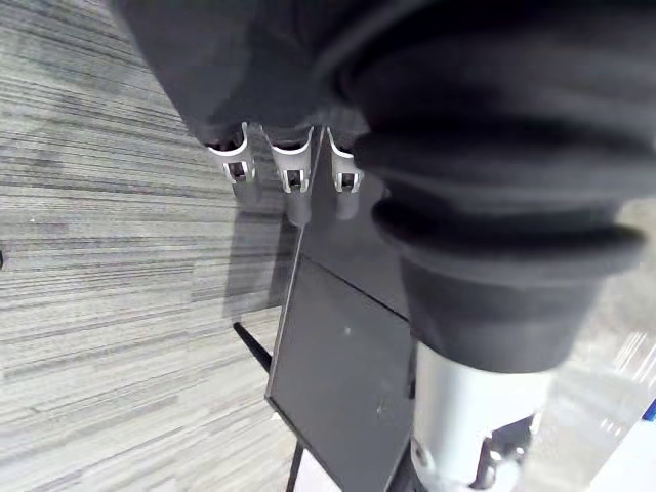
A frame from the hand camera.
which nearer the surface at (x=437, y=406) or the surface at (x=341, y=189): the surface at (x=437, y=406)
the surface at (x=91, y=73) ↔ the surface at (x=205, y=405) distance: 86.5 centimeters
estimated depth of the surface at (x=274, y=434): 128.0 centimeters
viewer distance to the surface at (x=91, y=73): 47.8 centimeters
